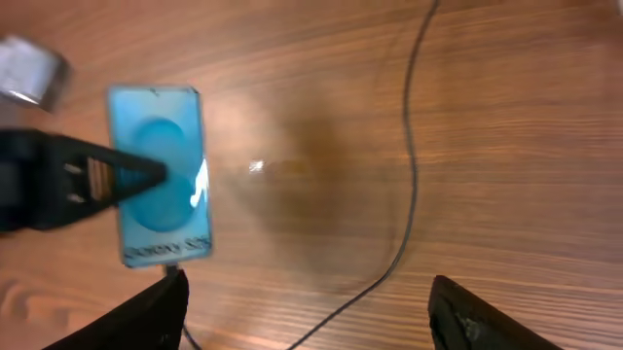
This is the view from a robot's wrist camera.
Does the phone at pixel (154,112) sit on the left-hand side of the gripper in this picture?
yep

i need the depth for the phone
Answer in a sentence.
It's roughly 255 millimeters from the lens.

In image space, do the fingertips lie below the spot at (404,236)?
Yep.

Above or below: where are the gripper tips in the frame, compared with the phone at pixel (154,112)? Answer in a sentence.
The gripper tips appear below the phone at pixel (154,112) in the frame.

